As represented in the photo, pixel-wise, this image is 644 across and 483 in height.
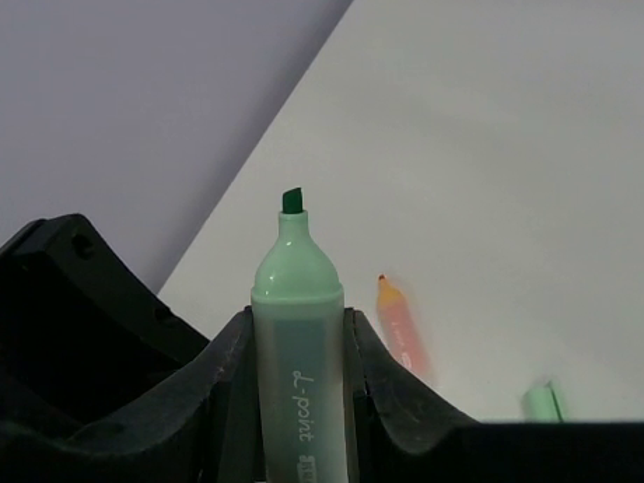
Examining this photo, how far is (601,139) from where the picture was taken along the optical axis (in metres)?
0.390

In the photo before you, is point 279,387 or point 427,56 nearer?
point 279,387

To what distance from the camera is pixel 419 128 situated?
1.610ft

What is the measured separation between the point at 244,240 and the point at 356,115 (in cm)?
16.7

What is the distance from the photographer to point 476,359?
14.81 inches

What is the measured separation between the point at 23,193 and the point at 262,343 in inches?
18.10

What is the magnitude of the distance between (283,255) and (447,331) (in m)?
0.283

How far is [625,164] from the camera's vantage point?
373 mm

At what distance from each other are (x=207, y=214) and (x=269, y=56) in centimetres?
19.2

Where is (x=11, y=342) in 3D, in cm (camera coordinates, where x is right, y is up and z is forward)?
(-8.2, -2.7, 14.5)

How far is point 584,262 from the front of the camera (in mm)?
361

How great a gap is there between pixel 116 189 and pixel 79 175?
41 millimetres

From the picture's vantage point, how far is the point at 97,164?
0.545 metres

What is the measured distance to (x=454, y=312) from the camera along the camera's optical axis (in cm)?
40.0

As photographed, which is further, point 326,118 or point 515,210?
point 326,118

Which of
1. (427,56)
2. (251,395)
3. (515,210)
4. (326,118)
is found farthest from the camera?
(326,118)

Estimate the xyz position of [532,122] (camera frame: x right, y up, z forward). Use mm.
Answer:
(162, 92, 427)

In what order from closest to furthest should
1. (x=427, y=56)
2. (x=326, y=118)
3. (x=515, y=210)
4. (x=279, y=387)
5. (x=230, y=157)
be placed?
(x=279, y=387) < (x=515, y=210) < (x=427, y=56) < (x=326, y=118) < (x=230, y=157)

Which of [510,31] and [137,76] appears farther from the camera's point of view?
[137,76]

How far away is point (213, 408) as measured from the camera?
3.39 inches

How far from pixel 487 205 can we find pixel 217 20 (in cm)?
33.3

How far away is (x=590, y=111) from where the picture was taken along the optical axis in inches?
15.89

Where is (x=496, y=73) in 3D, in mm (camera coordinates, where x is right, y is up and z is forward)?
(147, 141, 466)
